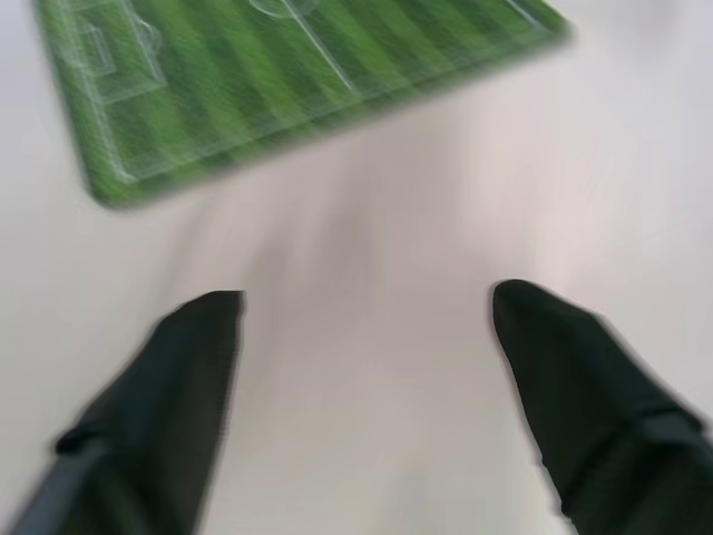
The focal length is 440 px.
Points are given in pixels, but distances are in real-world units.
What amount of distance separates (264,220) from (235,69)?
8.2 centimetres

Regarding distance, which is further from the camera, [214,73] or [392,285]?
[214,73]

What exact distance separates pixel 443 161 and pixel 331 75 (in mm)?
66

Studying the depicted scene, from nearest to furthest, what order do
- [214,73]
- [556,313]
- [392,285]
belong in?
[556,313] → [392,285] → [214,73]

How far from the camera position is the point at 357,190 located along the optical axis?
0.165 metres

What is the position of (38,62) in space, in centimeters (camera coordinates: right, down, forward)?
(-14.3, -9.3, 19.9)

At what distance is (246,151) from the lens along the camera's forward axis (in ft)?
0.568

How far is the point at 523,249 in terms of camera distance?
0.151m

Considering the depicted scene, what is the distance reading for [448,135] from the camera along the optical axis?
178 mm

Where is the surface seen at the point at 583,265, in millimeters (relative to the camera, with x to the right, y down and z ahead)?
(79, 0, 148)

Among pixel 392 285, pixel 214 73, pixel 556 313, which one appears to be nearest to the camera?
pixel 556 313

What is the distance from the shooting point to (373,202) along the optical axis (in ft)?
0.533

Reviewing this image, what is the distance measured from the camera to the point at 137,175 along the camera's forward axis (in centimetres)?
16.9

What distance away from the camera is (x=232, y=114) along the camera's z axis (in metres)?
0.182

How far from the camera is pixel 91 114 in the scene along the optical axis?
0.603ft

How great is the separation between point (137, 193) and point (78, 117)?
52mm

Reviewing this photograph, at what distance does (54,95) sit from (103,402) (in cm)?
18.5

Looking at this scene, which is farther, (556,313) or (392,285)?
(392,285)

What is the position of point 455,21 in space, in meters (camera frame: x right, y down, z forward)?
(0.051, -0.120, 0.212)

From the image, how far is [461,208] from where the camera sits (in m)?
0.161

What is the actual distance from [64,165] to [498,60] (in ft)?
0.628

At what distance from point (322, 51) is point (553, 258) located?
137 millimetres
